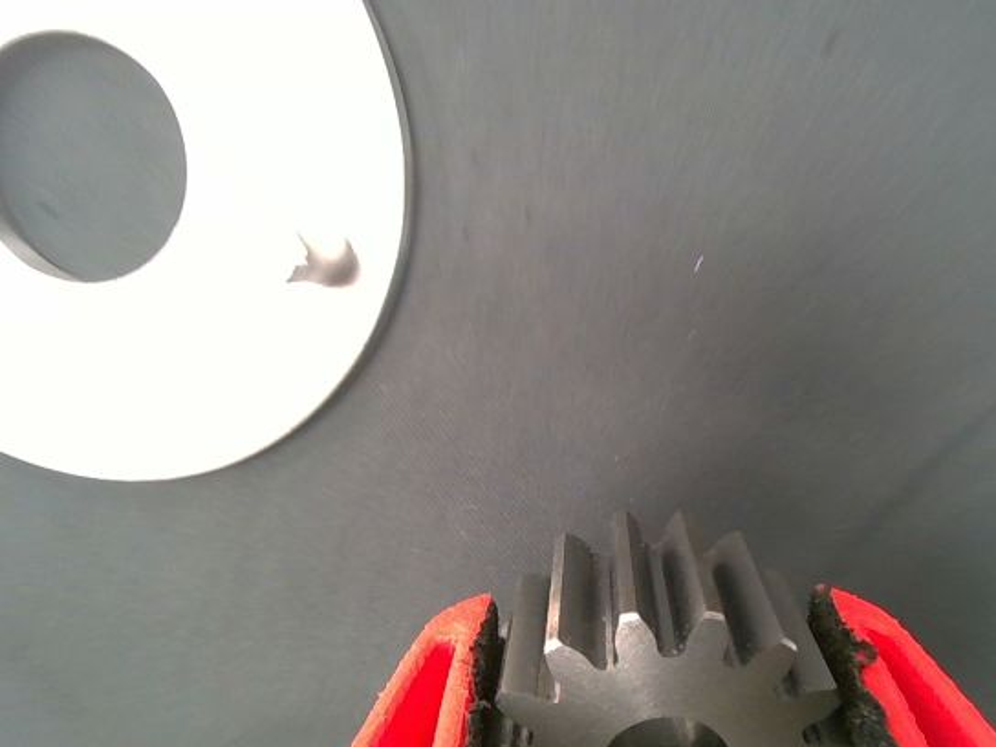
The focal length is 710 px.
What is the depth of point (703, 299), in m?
0.150
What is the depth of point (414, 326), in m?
0.153
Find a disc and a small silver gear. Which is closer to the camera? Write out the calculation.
Disc: pixel (165, 370), depth ≈ 15.2 cm
Small silver gear: pixel (669, 696), depth ≈ 7.5 cm
Compare the depths: 7.5 < 15.2
Closer: small silver gear
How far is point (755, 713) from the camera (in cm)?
7.6
